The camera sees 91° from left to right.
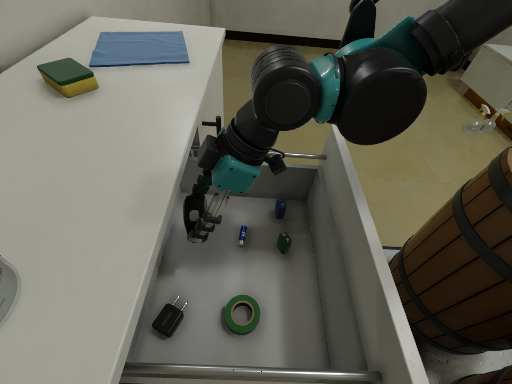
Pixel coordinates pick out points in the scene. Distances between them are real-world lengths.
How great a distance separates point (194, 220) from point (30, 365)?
234 mm

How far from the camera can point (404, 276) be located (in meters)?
0.808

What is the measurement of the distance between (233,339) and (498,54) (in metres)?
2.947

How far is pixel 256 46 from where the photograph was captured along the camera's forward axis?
9.536 feet

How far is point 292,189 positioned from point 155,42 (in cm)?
53.7

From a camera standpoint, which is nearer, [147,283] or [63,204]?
[147,283]

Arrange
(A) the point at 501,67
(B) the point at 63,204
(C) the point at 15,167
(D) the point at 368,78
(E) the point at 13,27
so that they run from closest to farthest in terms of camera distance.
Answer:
1. (D) the point at 368,78
2. (B) the point at 63,204
3. (C) the point at 15,167
4. (E) the point at 13,27
5. (A) the point at 501,67

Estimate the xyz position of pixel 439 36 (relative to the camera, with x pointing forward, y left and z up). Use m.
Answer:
(0.234, -0.171, 0.145)

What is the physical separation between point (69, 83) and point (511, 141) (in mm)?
2783

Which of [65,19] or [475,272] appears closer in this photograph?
[475,272]

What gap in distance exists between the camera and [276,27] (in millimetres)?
2898

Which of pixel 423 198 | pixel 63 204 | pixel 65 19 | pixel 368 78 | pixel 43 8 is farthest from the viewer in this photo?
pixel 423 198

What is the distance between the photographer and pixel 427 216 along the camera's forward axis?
4.566 ft

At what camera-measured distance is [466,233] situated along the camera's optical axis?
0.593 m

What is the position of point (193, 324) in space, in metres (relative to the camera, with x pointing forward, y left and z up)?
(0.437, 0.109, -0.231)

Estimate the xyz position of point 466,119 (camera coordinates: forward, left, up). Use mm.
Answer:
(2136, -1792, 617)

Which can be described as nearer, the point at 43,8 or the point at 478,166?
the point at 43,8

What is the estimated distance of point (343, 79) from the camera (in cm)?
25.8

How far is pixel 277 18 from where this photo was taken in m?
2.832

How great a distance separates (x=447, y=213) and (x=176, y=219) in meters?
0.707

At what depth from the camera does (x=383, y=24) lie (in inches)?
112.32

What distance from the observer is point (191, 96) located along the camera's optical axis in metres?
0.509

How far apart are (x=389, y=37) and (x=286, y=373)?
0.380 meters
